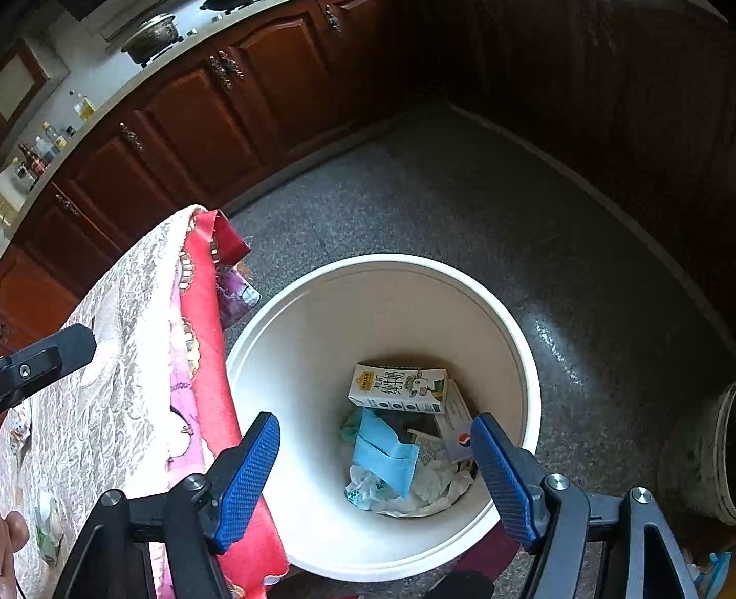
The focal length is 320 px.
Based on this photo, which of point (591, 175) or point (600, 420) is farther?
point (591, 175)

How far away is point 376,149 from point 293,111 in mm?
392

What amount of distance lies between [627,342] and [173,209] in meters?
1.614

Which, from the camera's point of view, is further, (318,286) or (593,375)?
(593,375)

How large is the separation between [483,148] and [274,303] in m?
1.131

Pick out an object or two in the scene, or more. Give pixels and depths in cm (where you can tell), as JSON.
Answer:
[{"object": "milk carton", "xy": [397, 388], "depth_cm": 37.7}, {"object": "small wrapper", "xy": [50, 531]}, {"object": "blue mask", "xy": [386, 456], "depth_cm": 33.0}, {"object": "grey pot", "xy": [721, 449]}, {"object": "white bin", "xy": [316, 342], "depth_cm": 34.5}]

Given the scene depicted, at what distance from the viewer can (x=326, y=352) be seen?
36.1 centimetres

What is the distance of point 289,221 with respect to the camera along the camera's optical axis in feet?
3.793

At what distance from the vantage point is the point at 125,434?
0.152 m

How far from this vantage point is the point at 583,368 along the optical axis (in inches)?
22.49

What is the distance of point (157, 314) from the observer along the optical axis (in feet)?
0.683

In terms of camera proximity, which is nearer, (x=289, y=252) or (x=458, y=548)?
(x=458, y=548)

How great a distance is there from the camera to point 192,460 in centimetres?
14.6

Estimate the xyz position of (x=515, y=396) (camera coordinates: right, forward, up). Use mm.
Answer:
(109, 208, -69)

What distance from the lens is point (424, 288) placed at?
10.95 inches

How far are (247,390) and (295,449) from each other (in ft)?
0.341

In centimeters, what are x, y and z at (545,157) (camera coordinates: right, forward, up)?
(63.4, 93.4, 53.3)

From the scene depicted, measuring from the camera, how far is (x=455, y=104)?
123.6cm
